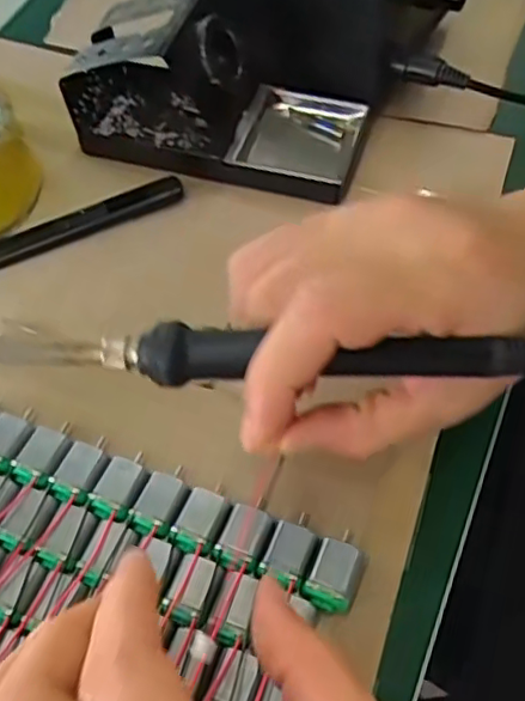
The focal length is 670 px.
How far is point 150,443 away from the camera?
302 mm

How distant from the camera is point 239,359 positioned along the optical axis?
8.58 inches

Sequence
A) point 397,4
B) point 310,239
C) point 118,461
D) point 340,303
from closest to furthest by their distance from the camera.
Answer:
point 340,303, point 310,239, point 118,461, point 397,4

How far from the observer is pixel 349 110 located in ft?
1.354

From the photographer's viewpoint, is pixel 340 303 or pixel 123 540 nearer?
pixel 340 303

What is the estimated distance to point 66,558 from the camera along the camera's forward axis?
10.47 inches

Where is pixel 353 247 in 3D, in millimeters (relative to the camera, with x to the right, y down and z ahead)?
(28, -31, 209)

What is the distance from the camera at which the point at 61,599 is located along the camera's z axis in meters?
0.255

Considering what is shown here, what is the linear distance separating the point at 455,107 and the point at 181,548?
0.297 metres

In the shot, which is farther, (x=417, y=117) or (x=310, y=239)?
(x=417, y=117)

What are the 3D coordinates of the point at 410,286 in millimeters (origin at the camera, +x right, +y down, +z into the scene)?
(44, -18, 202)

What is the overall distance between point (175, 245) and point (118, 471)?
139mm

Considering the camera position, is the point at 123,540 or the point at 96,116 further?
the point at 96,116

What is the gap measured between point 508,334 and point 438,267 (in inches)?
1.29

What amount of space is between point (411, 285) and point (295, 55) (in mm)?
272

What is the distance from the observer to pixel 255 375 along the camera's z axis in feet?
0.682

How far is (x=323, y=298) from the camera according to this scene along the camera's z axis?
20.0 centimetres

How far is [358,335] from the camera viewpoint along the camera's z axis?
20.0 centimetres

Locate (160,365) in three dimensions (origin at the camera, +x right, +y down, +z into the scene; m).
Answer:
(-0.033, 0.005, 0.219)

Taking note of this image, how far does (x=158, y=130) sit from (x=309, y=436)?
0.853 feet

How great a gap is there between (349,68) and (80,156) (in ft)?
0.555

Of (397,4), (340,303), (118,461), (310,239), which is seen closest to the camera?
(340,303)

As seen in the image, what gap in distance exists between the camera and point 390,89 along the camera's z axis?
1.364 ft
